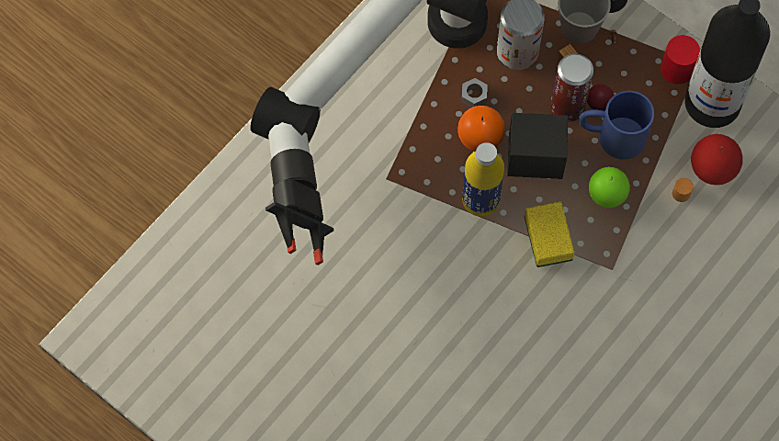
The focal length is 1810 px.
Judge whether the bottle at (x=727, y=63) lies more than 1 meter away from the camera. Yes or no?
Yes.
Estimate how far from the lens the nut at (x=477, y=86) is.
2.82 meters.
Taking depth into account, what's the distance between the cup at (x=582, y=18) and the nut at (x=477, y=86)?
0.21 meters.
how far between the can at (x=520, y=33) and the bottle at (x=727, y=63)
0.32 meters.
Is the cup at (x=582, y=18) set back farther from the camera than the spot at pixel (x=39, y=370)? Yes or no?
No.
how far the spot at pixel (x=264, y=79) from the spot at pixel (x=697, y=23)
0.88 meters.
